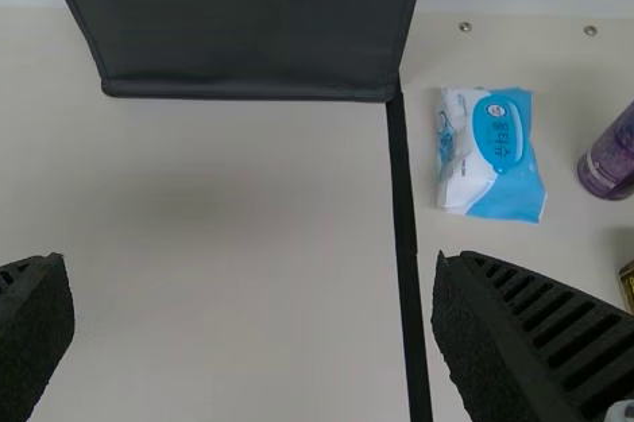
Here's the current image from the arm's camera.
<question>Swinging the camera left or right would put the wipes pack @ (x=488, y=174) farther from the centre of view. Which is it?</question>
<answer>left</answer>
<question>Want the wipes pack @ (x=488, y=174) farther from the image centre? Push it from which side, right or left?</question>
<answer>left</answer>
